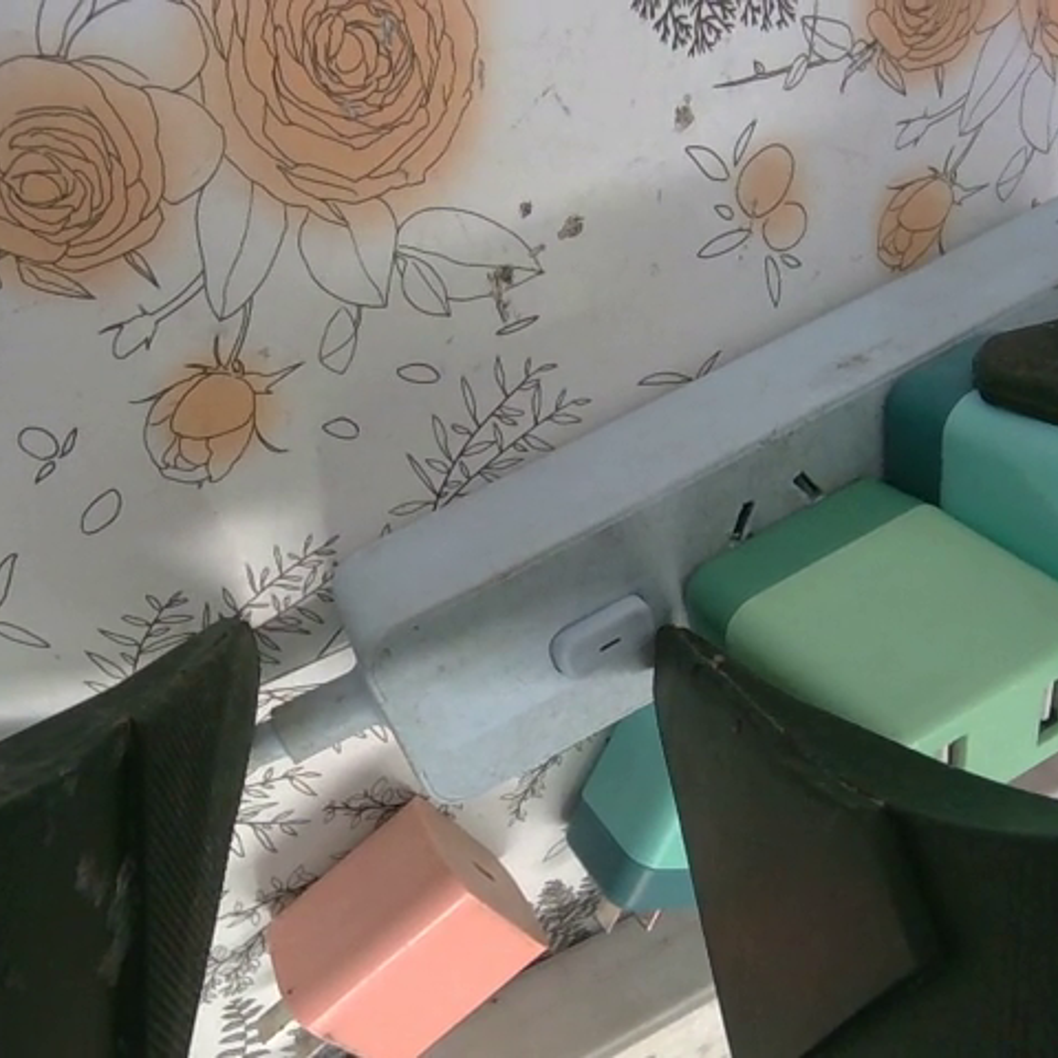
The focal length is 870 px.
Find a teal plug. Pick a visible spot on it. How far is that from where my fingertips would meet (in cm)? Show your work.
Where the fingertips would meet: pixel (450, 639), depth ≈ 14.9 cm
Teal plug: pixel (624, 832), depth ≈ 18.6 cm
Ahead = object depth - fingertip depth = 18.6 - 14.9 = 3.7 cm
Right of the fingertips ≈ 3.8 cm
Down from the fingertips ≈ 4.6 cm
Straight-line distance = sqrt(ahead^2 + right^2 + down^2) = sqrt(3.7^2 + 3.8^2 + 4.6^2) = 7.0 cm
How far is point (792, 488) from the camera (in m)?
0.144
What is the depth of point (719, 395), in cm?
15.0
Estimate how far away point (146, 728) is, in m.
0.099
